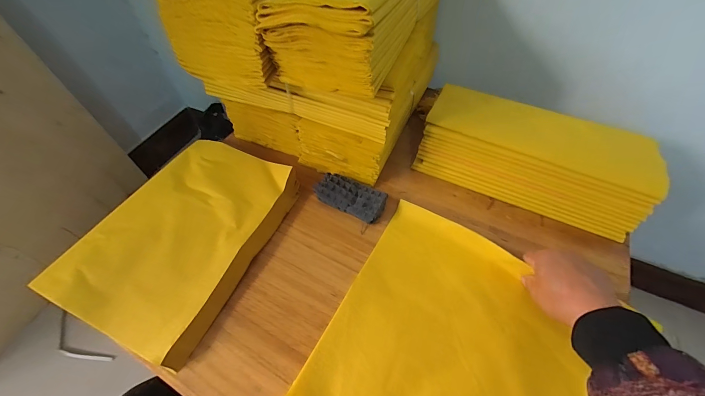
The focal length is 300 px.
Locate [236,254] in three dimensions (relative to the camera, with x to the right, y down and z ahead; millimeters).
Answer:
(-153, 74, 392)

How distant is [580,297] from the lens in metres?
0.293

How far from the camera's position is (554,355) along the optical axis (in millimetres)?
333

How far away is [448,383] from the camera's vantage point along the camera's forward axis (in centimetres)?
32.6

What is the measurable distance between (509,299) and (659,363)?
0.510 ft

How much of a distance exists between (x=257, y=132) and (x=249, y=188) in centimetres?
12.3

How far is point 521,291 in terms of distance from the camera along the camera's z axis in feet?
1.221

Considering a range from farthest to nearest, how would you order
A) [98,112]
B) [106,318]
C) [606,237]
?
[98,112] → [606,237] → [106,318]

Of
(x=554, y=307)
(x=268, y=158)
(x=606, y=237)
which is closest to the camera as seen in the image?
(x=554, y=307)

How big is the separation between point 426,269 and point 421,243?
0.036m

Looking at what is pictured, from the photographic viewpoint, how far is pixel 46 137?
768 mm

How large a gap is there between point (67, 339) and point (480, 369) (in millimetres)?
943

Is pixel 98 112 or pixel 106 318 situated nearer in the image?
pixel 106 318

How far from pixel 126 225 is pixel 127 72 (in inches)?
29.89

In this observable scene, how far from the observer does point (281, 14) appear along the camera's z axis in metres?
0.314

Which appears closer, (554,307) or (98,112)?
(554,307)

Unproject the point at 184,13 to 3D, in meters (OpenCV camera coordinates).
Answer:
(-0.206, -0.226, 0.363)

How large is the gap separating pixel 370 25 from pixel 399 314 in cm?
32.4

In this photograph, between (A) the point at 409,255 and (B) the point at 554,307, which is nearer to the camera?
(B) the point at 554,307

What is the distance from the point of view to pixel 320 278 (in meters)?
0.400

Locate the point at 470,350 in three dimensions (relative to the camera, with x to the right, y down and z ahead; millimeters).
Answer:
(137, 177, 344)

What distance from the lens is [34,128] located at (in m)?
0.731

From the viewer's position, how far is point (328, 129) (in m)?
0.450
